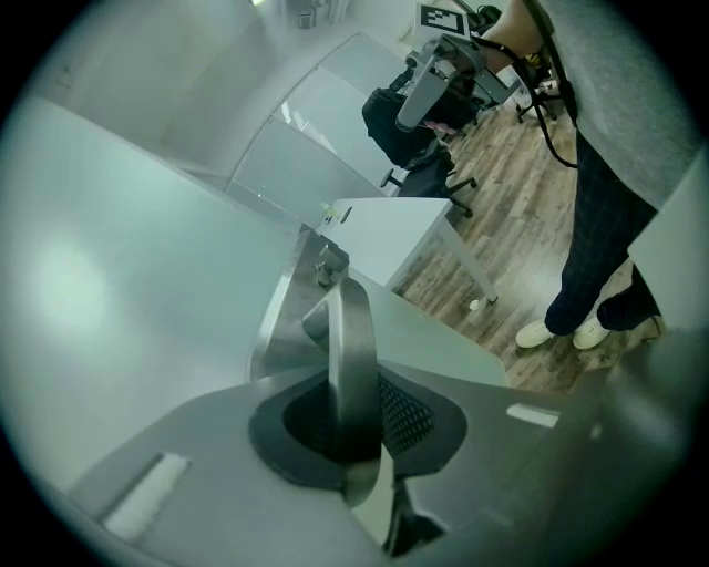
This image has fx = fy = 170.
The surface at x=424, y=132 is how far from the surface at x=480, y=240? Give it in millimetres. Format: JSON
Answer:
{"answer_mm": 946}
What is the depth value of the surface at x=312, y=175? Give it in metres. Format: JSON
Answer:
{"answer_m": 2.199}
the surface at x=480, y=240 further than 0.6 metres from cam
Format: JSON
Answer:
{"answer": true}
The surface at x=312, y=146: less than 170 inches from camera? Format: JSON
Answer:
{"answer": true}
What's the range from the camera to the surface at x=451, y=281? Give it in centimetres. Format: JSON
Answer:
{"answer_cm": 109.9}
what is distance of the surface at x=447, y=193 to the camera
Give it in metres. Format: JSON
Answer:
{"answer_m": 1.280}
